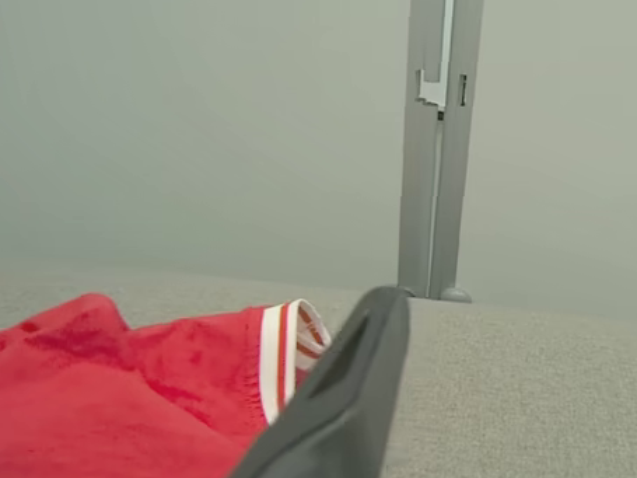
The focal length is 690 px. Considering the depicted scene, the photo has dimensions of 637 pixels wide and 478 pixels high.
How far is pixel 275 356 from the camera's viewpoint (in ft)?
1.063

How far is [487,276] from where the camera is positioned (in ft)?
2.481

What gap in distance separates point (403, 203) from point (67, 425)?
0.524 meters

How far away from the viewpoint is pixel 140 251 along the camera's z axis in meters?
0.856

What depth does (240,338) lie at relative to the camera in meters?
0.331

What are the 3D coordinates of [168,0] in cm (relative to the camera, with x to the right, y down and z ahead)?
(-14.1, -23.4, 74.4)

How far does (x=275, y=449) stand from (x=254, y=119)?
701 mm

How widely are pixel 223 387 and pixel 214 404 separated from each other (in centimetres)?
1.1

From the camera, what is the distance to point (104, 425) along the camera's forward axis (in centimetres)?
27.2

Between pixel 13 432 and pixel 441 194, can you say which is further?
pixel 441 194

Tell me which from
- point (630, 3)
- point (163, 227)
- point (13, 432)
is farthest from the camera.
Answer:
point (163, 227)

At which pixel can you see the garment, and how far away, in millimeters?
[44, 449], 265 millimeters

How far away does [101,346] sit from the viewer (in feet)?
1.039

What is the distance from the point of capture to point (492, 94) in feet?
2.252

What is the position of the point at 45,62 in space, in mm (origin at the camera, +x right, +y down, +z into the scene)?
(-269, -180, 804)

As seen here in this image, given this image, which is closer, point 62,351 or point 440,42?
point 62,351

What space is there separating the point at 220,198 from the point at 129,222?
11.0 centimetres

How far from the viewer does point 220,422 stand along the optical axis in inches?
11.88
